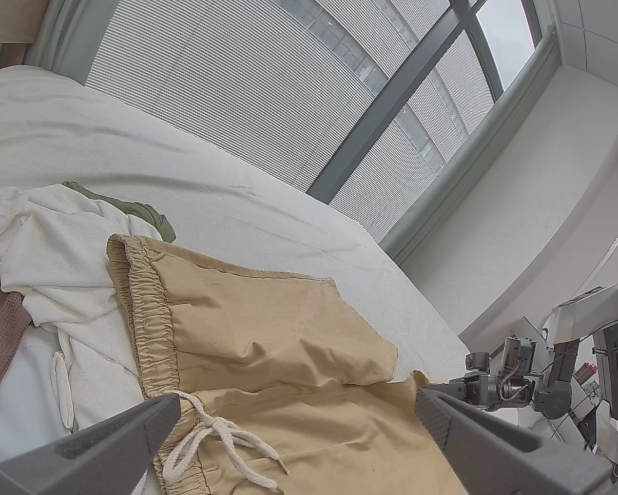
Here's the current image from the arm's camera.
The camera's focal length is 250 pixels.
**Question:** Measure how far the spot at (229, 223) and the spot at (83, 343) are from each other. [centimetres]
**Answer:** About 38.8 centimetres

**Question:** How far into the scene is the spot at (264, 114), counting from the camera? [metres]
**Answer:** About 1.170 metres

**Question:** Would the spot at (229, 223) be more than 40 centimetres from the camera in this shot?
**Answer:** Yes

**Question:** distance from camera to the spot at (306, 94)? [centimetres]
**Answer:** About 121.0 centimetres

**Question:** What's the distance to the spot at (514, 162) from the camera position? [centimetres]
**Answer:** About 171.6 centimetres

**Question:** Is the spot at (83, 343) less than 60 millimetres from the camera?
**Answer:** No

